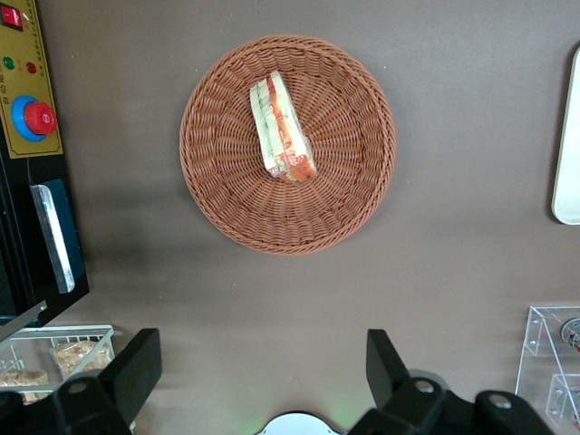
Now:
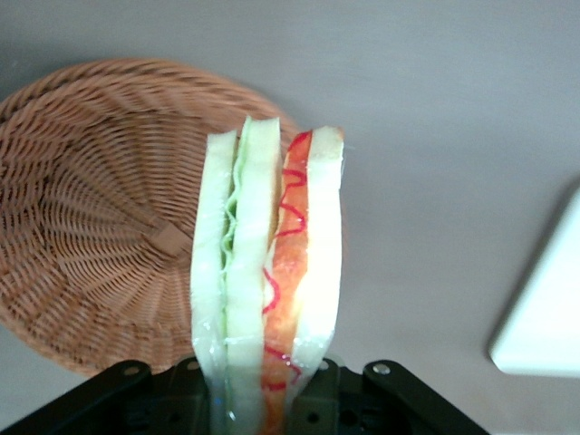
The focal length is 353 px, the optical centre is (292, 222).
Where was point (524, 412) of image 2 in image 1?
out of view
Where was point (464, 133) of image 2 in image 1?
[463, 36]
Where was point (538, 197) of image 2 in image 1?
[543, 66]
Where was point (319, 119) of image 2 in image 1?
[361, 54]
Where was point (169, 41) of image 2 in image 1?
[269, 33]
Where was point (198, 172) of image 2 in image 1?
[296, 103]
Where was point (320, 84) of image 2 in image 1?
[357, 33]
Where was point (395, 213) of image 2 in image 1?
[430, 106]
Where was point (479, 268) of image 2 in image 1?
[513, 136]
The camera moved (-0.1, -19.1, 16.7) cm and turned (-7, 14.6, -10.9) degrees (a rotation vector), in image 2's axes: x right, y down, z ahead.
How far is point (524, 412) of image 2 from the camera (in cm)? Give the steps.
Same point in image 1: out of view, so can't triangulate
Estimated depth: about 51.7 cm
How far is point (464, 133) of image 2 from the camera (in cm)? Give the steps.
Same point in image 1: (463, 36)
Lens distortion: small
Corrected for the turn = (463, 36) rotated by (7, -14.6, 10.9) degrees = (404, 26)
Parallax in y = 26 - 133 = -107 px
Pixels from centre = 26 - 222 = -196 px
Depth = (focal length * move down - pixels from centre * move ahead) / parallax = (353 * (-19.1) - (-196) * 16.7) / (-107) = (-6742.3 - (-3273.2)) / (-107) = -3469.1 / (-107) = 32.4 cm
